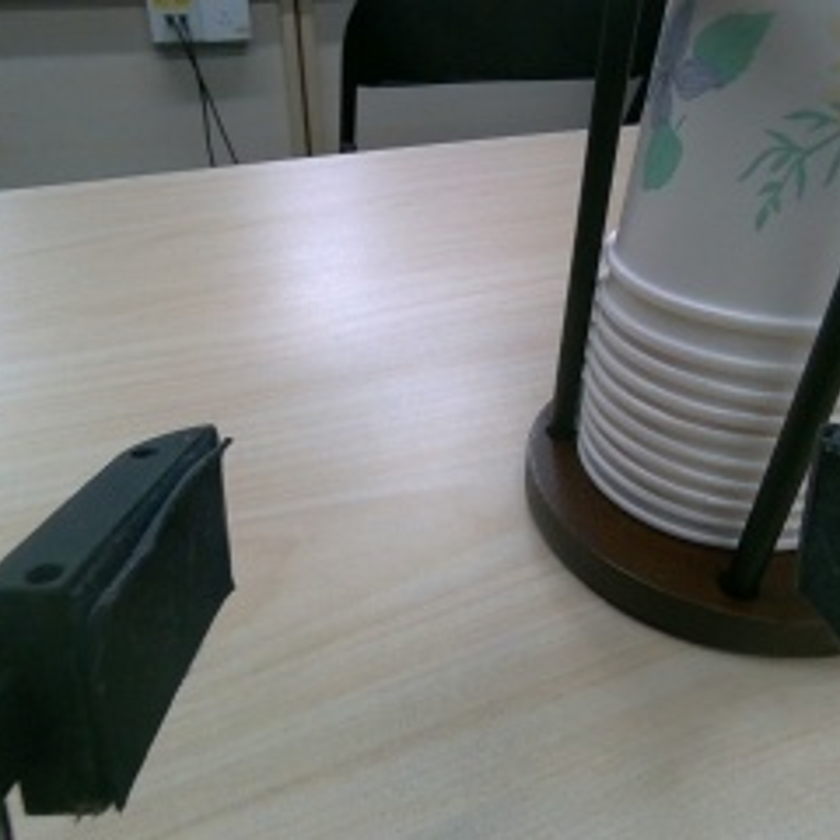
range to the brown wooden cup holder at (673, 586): 16 cm
